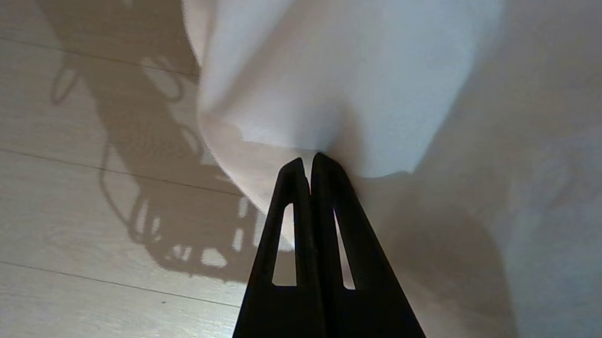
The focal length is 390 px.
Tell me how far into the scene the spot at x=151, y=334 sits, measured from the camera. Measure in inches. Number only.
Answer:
26.3
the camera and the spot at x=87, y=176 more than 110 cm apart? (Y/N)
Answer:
N
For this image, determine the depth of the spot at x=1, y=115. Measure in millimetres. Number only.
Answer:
639
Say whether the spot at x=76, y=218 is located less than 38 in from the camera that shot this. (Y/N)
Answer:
Y
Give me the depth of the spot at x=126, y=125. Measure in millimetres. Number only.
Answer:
657
